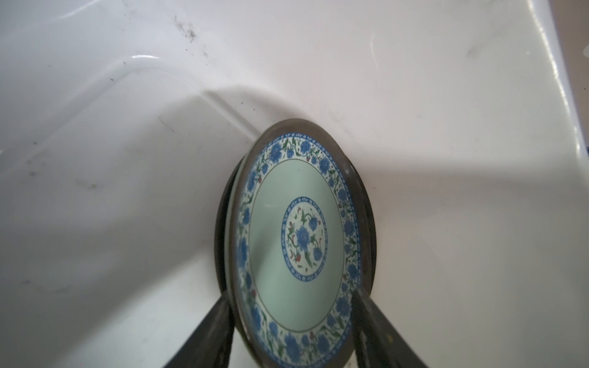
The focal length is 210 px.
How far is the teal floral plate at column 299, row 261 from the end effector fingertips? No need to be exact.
Roughly 5 cm.
